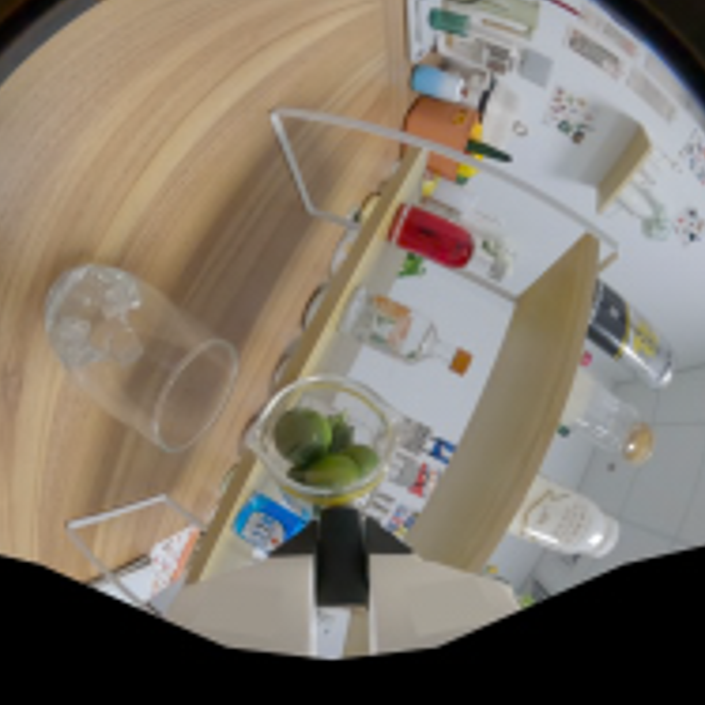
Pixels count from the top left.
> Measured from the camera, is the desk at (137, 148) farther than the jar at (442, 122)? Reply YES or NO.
NO
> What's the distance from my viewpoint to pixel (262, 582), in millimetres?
About 80 millimetres.
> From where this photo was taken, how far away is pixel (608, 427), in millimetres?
It's about 201 millimetres away.
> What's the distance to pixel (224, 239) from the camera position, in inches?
Pixel (224, 239) sits about 12.1 inches away.
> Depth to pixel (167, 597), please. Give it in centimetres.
179.9 centimetres from the camera.
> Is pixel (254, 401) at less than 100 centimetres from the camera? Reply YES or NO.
YES
